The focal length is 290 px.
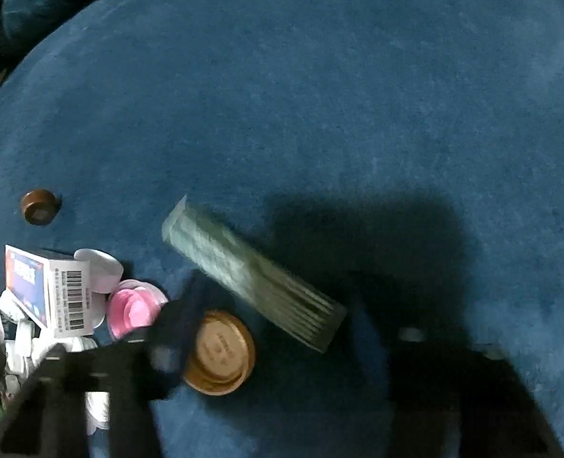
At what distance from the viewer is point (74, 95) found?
0.197 m

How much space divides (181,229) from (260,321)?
53mm

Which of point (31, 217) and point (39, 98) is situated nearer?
point (31, 217)

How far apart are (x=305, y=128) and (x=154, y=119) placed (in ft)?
0.318

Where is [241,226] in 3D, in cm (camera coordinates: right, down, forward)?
(-1.9, -0.1, 13.6)

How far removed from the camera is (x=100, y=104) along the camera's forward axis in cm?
18.2

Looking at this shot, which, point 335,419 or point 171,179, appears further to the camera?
point 171,179

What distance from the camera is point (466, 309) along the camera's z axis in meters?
0.107

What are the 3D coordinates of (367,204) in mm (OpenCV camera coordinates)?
(38, -11, 125)

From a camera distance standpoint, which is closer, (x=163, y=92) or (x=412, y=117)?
(x=412, y=117)

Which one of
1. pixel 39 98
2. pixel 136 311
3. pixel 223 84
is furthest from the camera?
pixel 39 98

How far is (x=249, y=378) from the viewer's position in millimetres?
122

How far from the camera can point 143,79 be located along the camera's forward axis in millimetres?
174

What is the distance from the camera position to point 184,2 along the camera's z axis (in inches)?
7.29

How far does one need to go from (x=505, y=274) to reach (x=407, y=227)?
5.4 centimetres

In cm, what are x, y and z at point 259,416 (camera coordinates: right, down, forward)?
(-1.0, 8.9, 11.7)

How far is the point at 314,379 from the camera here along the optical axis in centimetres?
11.7

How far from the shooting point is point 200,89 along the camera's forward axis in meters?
0.159

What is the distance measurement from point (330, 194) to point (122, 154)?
0.434 feet

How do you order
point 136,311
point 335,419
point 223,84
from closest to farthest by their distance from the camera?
1. point 335,419
2. point 136,311
3. point 223,84

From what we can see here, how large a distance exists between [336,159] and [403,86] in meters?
0.057

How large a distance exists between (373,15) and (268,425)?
0.777ft

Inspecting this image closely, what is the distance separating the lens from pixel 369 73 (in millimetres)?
136
